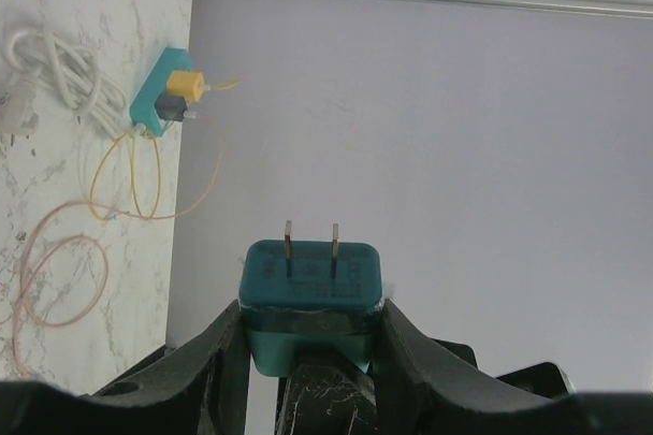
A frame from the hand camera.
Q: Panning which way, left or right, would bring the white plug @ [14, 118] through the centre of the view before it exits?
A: left
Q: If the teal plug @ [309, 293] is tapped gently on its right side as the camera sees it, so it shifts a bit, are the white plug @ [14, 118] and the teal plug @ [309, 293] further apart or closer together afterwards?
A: closer together
